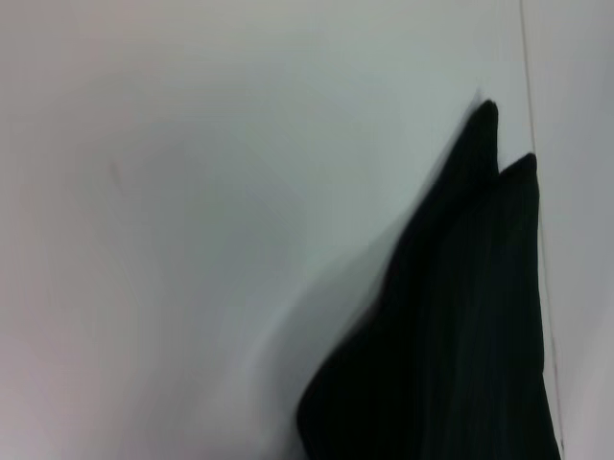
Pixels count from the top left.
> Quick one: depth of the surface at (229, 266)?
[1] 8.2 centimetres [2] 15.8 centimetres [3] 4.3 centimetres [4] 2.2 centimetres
[2] 15.8 centimetres
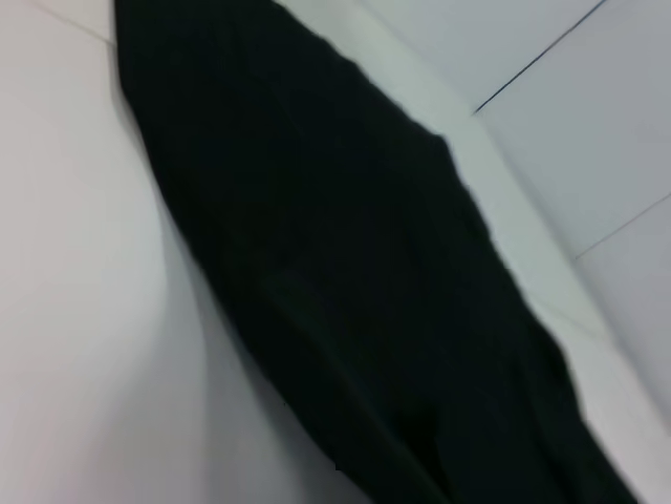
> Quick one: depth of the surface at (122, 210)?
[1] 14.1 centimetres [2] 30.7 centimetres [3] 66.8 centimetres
[2] 30.7 centimetres
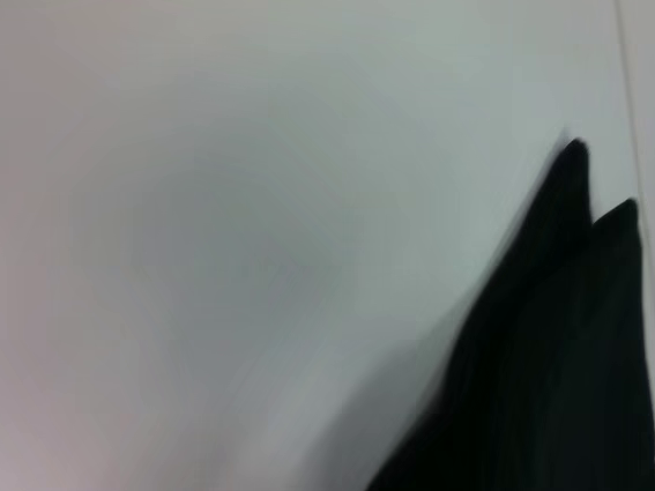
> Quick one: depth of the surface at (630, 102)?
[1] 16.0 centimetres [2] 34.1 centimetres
[2] 34.1 centimetres
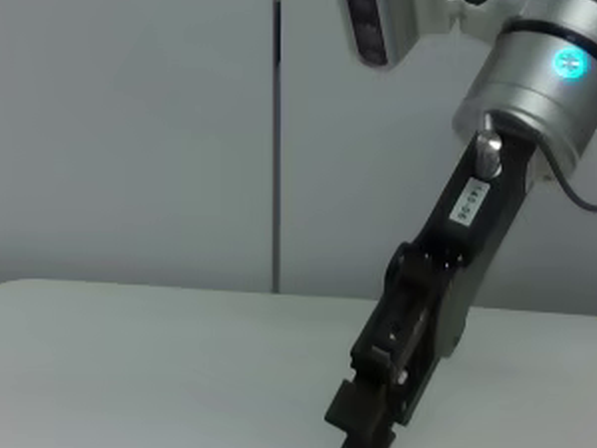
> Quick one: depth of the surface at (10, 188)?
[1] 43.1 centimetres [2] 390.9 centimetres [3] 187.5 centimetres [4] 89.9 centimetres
[4] 89.9 centimetres
